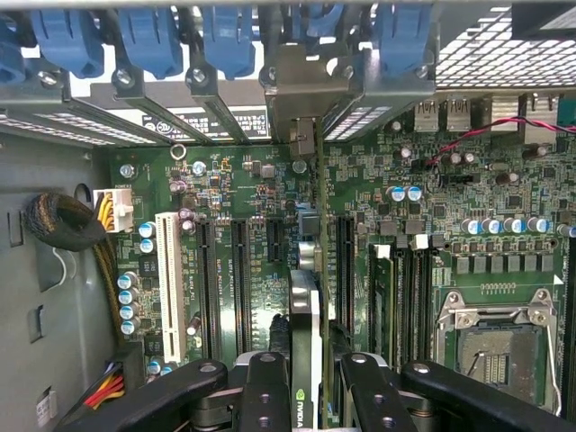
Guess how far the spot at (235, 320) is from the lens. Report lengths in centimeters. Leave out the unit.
21.4
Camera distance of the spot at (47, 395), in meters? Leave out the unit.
0.158
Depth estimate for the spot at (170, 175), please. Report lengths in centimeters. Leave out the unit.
20.6
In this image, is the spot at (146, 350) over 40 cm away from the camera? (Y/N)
N
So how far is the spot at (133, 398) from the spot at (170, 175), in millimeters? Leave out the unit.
143
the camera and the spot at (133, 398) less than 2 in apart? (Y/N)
N
